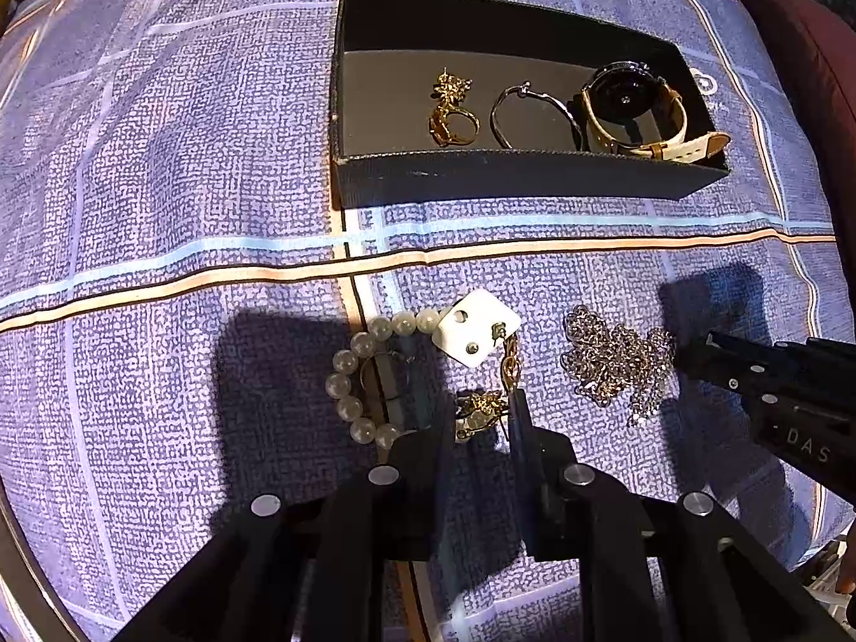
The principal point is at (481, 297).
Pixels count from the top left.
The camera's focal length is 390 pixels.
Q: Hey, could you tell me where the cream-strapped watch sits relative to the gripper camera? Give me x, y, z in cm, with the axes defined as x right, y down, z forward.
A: (10.1, -12.0, 22.2)
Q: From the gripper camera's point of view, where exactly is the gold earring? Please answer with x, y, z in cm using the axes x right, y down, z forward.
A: (0.1, 4.3, 15.9)
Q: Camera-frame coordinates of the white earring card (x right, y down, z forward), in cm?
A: (-0.2, 1.3, 15.8)
